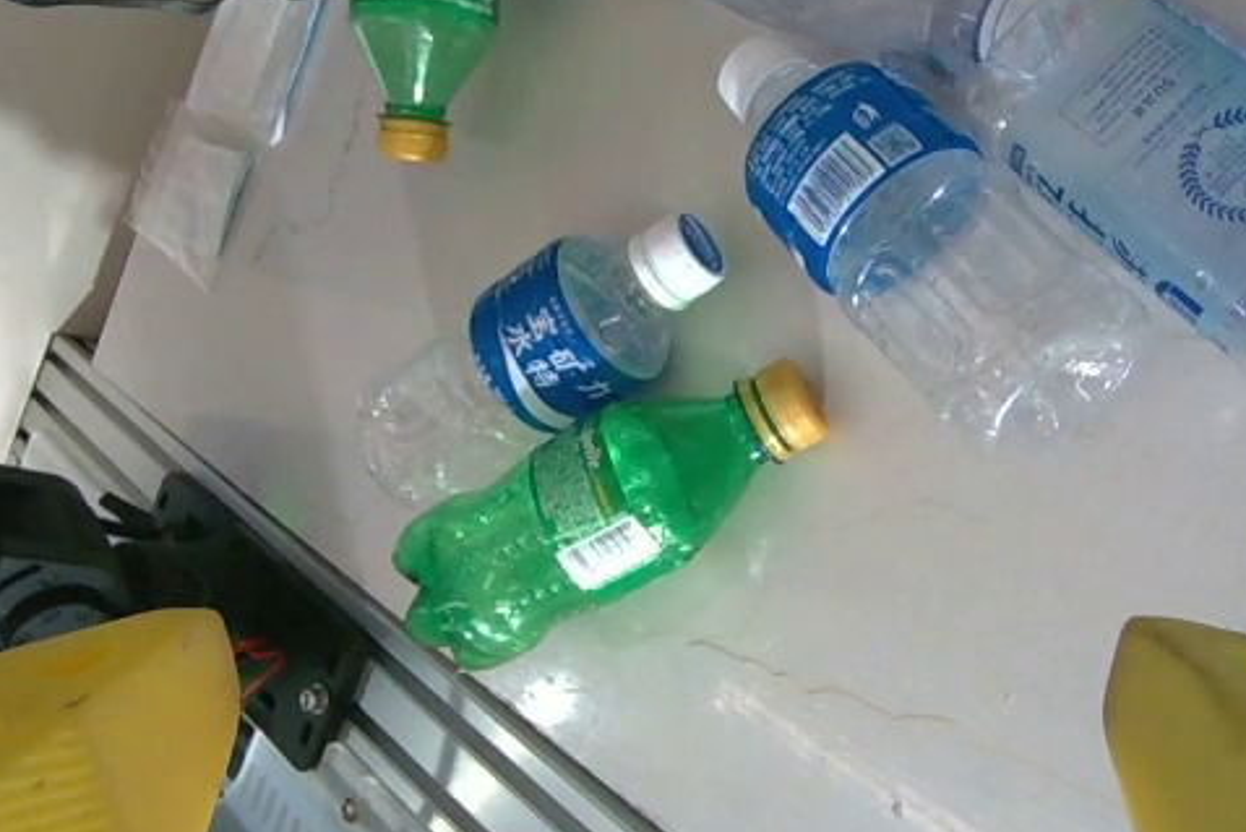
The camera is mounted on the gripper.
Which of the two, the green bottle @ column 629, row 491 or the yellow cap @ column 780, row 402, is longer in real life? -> the green bottle
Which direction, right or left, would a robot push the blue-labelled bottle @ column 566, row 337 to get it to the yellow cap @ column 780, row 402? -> right
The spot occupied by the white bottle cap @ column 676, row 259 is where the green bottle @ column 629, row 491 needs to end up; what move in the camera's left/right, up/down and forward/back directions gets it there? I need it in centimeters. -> 1.5 centimetres right / 7.5 centimetres up / 2.0 centimetres forward
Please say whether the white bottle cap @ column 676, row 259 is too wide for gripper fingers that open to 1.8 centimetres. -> yes
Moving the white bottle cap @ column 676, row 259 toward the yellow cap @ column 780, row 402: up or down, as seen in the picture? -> down
